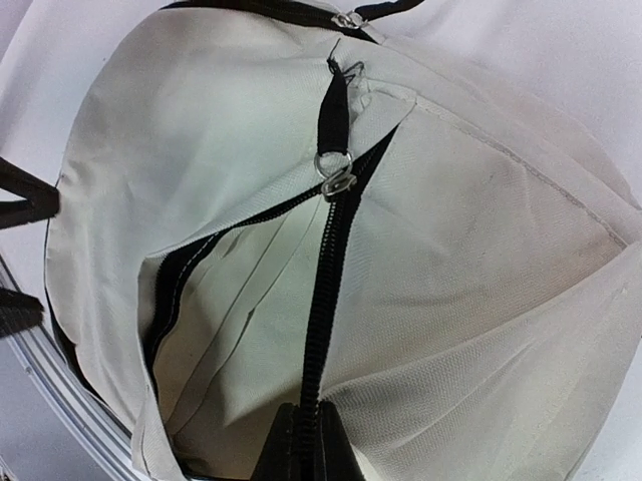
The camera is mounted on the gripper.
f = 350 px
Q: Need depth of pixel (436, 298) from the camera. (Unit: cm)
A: I'd say 15.6cm.
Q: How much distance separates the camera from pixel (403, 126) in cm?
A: I'd say 16.2cm.
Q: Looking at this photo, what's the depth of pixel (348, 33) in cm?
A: Roughly 16.5cm from the viewpoint.
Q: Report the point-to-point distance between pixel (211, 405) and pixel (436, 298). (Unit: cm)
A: Roughly 13.0cm in a straight line.
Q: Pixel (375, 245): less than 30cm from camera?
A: Yes.
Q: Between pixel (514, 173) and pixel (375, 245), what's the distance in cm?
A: My estimate is 8.3cm.
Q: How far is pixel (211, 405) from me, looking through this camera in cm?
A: It's about 16.8cm away.
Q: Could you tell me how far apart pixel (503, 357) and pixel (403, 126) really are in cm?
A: Approximately 12.7cm.
